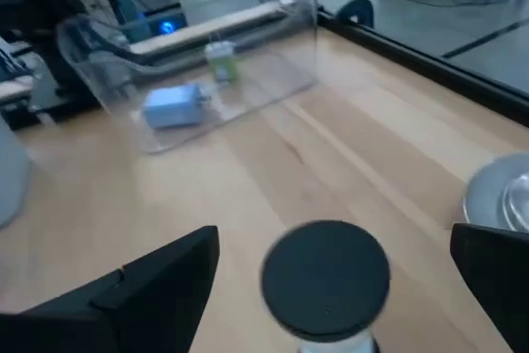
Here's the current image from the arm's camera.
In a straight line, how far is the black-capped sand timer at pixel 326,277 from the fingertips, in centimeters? 1.8 centimeters.
